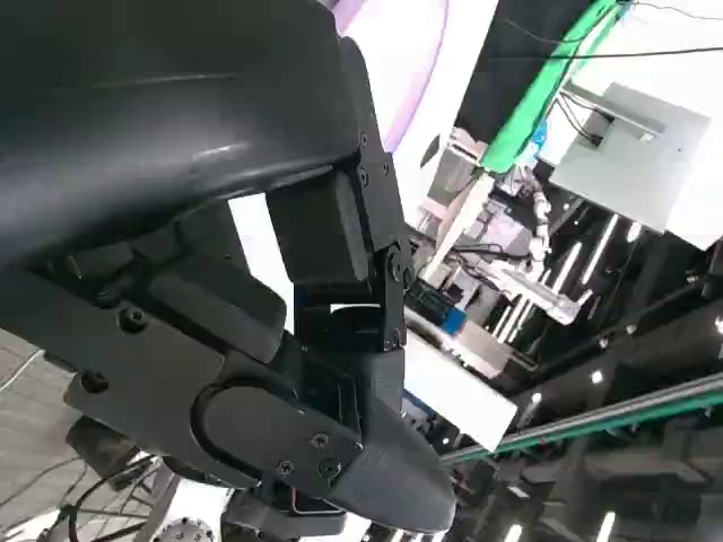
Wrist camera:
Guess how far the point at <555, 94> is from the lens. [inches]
34.2 inches.
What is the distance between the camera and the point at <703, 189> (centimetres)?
189.9 centimetres.
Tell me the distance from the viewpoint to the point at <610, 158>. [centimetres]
130.8 centimetres.
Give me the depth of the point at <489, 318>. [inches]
218.3 inches.
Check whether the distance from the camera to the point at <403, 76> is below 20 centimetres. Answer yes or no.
No.
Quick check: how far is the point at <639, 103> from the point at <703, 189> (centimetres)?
81.5 centimetres.
